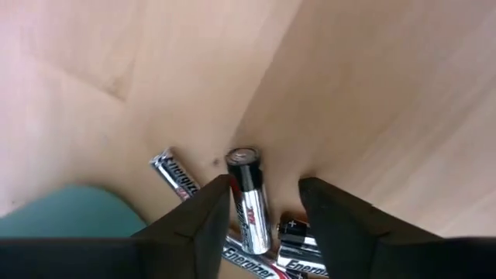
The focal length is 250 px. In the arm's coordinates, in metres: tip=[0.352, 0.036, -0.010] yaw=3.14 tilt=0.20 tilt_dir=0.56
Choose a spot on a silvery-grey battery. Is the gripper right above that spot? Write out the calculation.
Silvery-grey battery: at (242, 157)
Going straight down, the gripper lands at: (273, 185)
Gap right in the image: about -0.011 m
Gap up in the image: about 0.020 m
Image right, in the arm's axes = (cos(yaw), sin(yaw)) = (cos(3.14), sin(3.14)) = (-1.000, 0.002)
Image up, in the arm's axes = (-sin(yaw), cos(yaw)) = (-0.002, -1.000)
Move = gap right * image right + gap up * image up = -0.011 * (-1.000, 0.002) + 0.020 * (-0.002, -1.000) = (0.011, -0.020) m
New position = tip + move = (0.352, 0.036) + (0.011, -0.020) = (0.363, 0.016) m
Distance to move = sqrt(0.011^2 + (-0.020)^2) = 0.023 m
Lined up (within 0.02 m)? 0.023 >= 0.02, so no
